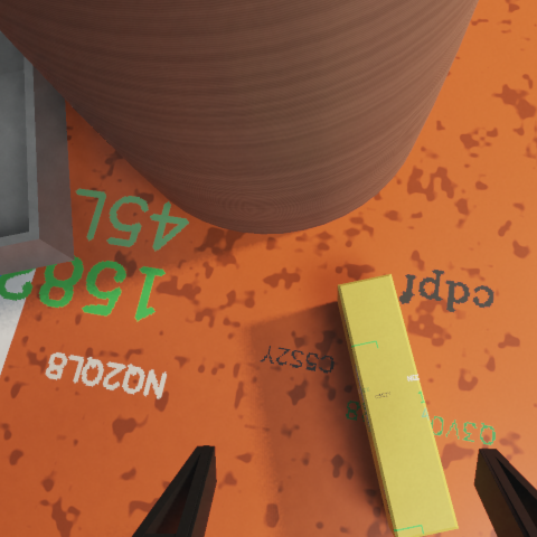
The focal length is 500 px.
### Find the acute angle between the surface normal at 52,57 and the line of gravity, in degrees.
around 88°

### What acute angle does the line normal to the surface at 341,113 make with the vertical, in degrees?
around 87°

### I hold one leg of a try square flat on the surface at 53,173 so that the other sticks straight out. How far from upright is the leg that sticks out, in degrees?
around 90°

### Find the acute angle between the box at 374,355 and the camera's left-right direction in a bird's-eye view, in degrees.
around 80°

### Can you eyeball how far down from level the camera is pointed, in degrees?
around 72°

